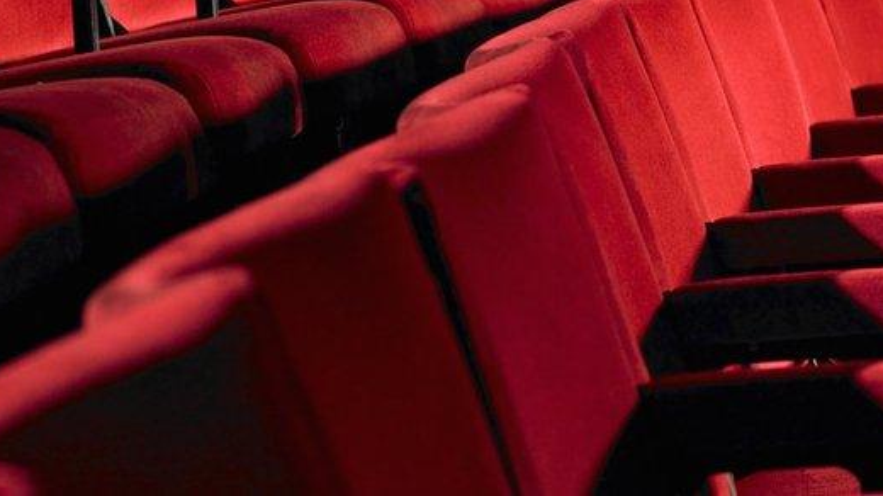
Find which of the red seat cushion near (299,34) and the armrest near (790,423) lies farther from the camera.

The red seat cushion

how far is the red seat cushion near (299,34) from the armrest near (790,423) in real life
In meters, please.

1.159 m

